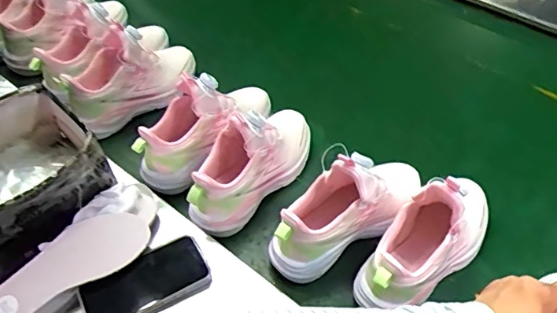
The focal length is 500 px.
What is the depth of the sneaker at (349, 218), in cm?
64.8
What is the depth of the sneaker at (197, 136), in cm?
74.3
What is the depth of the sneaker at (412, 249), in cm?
62.0
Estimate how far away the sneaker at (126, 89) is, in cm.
83.3
